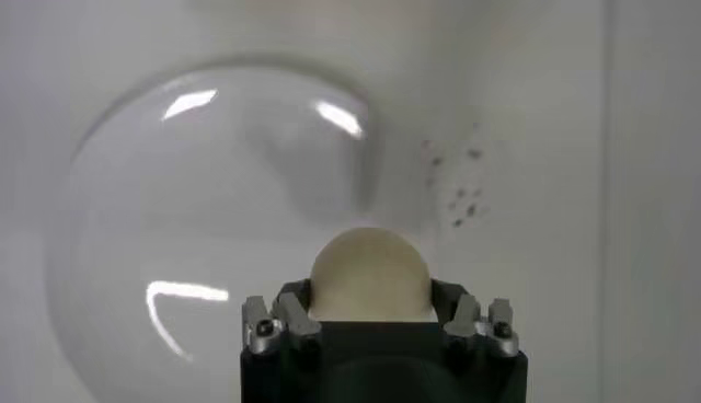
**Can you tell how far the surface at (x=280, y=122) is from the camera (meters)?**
Roughly 0.320 metres.

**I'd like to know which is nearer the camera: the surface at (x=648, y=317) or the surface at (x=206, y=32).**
The surface at (x=206, y=32) is closer to the camera.

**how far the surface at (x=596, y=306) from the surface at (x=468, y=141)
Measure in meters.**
0.228 metres

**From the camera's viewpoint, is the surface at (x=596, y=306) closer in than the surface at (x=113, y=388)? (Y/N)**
N.

